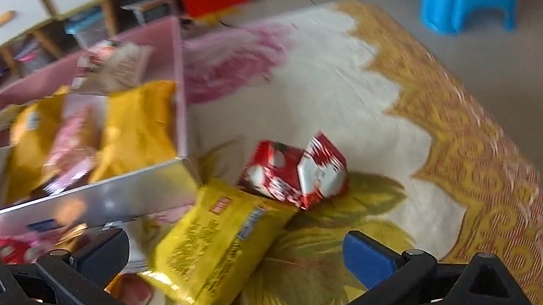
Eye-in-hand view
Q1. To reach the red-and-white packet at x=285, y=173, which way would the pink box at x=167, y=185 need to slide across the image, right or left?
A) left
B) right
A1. B)

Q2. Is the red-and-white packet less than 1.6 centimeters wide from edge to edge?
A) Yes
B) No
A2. B)

